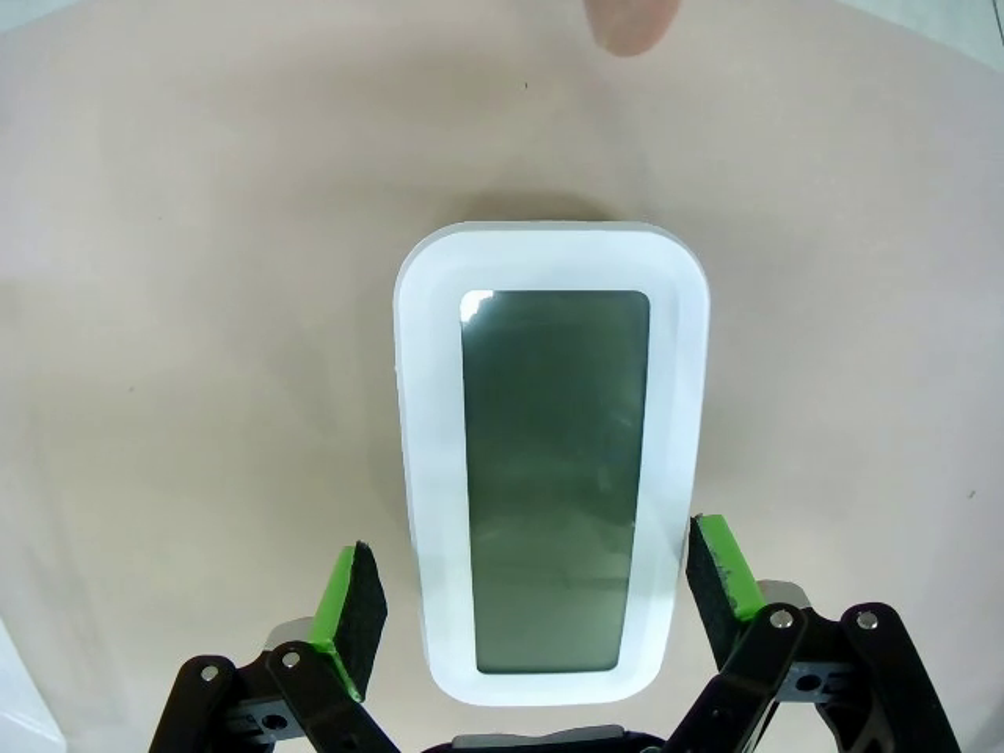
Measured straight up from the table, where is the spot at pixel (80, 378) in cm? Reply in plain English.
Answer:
It's 0.0 cm up.
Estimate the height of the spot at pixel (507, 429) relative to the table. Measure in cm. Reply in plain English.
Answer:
It's 4.5 cm up.
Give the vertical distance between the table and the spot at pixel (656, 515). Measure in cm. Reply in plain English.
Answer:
Its height is 4.5 cm.
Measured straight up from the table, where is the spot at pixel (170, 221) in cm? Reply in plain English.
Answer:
It's 0.0 cm up.
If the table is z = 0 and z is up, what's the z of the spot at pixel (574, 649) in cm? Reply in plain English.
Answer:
Its height is 4.6 cm.
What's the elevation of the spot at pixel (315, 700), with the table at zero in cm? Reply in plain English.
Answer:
Its height is 9.8 cm.
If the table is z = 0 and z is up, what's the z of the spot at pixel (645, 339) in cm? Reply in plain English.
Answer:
Its height is 4.5 cm.
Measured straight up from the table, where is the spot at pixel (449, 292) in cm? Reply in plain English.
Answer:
It's 4.5 cm up.
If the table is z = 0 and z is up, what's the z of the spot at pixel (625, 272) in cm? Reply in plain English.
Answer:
Its height is 4.6 cm.
